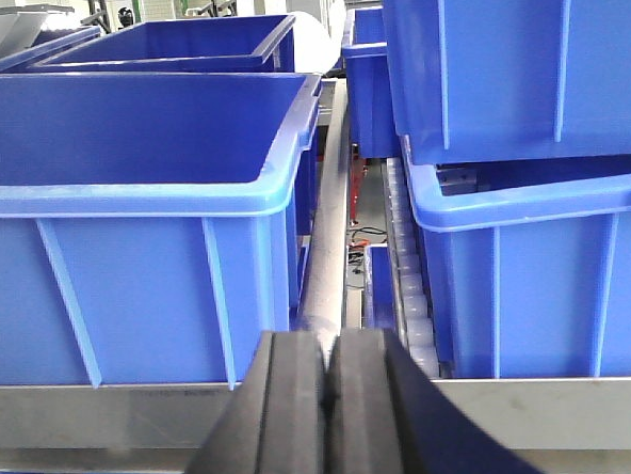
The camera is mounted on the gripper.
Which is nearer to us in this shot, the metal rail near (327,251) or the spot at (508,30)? spot at (508,30)
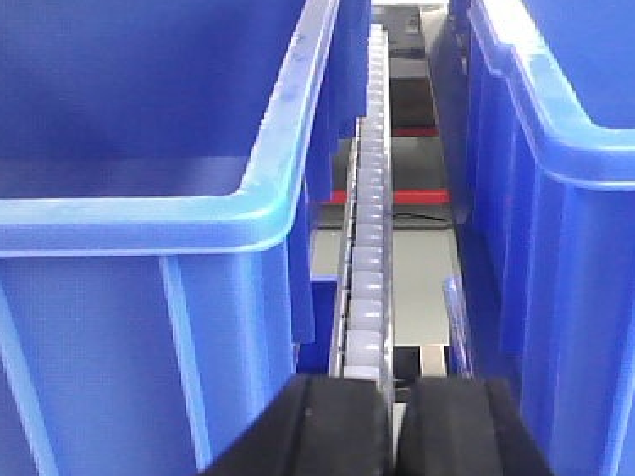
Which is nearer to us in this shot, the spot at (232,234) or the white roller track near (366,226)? spot at (232,234)
